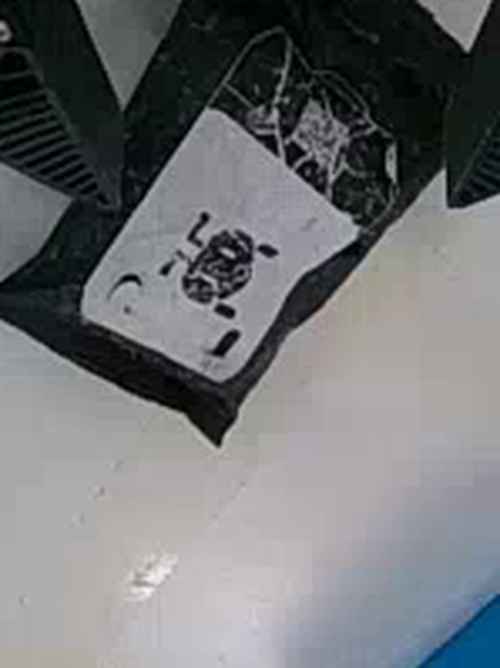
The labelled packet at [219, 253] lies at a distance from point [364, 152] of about 0.05 m.
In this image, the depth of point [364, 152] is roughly 0.21 m.
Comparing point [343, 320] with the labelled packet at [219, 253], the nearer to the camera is the labelled packet at [219, 253].
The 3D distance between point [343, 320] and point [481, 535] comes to 0.14 m.
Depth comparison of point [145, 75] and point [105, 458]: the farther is point [105, 458].
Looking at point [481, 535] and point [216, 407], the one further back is point [481, 535].
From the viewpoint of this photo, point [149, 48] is 0.21 m away.
